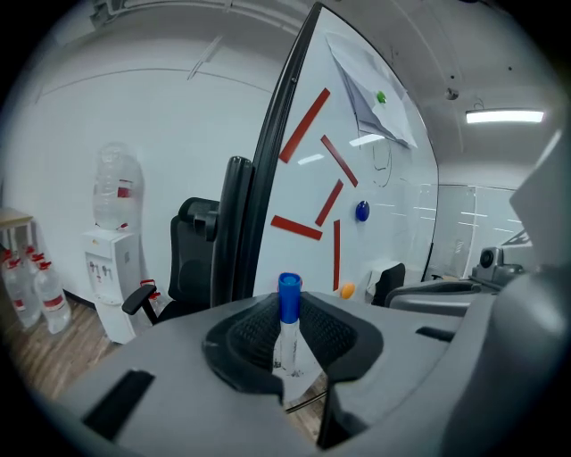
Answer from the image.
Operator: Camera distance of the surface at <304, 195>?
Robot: Approx. 135 mm.
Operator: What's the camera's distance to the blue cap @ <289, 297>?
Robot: Approx. 98 mm.
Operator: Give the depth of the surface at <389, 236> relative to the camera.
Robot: Approx. 246 mm.
